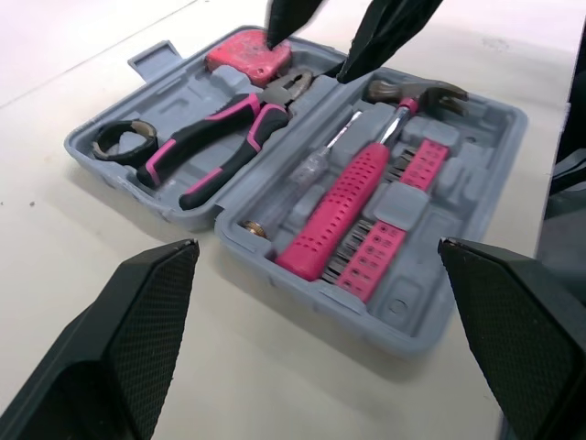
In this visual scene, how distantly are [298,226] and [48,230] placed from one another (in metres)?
0.152

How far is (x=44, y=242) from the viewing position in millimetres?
212

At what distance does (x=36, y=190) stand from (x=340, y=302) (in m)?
0.215

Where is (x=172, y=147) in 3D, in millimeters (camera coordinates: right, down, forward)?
(-76, -46, 229)

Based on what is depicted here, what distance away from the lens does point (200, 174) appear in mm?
230

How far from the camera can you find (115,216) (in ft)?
0.728

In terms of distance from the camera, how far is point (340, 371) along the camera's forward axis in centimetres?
16.1

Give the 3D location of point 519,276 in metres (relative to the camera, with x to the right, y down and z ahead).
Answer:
(0.045, 0.011, 0.070)

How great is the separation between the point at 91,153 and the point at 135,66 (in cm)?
8.0

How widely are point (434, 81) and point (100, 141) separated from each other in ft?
0.805

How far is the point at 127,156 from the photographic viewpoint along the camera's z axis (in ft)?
0.753

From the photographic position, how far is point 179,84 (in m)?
0.291

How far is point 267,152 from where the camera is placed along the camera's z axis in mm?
226

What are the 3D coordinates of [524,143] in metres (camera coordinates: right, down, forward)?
(0.163, -0.054, 0.251)

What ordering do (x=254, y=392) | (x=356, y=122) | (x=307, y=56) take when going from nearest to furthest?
(x=254, y=392) < (x=356, y=122) < (x=307, y=56)

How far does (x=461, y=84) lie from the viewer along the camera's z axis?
0.966 feet

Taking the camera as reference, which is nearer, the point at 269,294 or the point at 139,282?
the point at 139,282

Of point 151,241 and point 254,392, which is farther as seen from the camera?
point 151,241

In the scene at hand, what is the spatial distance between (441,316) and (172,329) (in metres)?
0.121

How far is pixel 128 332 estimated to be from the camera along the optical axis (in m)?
0.062

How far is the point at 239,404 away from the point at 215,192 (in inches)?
4.47

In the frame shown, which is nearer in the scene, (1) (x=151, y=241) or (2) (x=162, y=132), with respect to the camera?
(1) (x=151, y=241)

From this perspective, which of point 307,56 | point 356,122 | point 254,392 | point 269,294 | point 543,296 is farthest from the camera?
point 307,56
